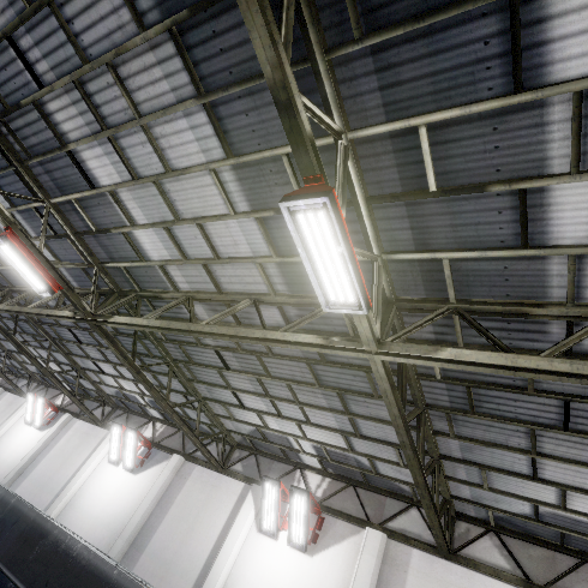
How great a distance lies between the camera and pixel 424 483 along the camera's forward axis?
7975 millimetres

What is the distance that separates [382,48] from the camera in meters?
3.96

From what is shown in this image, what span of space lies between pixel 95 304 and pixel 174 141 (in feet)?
20.5

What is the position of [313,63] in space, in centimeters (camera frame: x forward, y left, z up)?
(418, -22, 262)

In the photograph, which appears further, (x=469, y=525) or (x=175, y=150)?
(x=469, y=525)

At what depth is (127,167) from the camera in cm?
686

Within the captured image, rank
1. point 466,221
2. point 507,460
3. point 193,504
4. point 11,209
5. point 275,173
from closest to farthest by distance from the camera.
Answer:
point 466,221 → point 275,173 → point 507,460 → point 11,209 → point 193,504

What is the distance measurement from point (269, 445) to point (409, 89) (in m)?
12.2

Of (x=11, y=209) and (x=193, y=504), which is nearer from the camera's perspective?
(x=11, y=209)

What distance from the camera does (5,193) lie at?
8.08 m

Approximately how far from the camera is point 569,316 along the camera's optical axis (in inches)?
198

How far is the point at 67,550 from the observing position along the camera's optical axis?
2.55 meters

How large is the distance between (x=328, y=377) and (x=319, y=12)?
7.00 meters

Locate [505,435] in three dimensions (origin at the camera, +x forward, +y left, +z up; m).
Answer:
(7.56, -4.02, -2.65)

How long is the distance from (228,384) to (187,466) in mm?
5420

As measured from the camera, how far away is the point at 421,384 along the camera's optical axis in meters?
7.62

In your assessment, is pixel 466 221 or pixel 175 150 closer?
pixel 466 221

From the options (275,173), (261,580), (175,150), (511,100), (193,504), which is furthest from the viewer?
(193,504)

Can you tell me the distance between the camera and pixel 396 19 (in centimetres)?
373

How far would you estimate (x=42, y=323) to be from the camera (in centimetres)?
1531

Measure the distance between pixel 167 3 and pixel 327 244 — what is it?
3.69 metres

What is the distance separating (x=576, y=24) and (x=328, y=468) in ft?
40.3

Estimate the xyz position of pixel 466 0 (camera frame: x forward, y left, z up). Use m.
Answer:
(3.36, -1.57, 2.69)
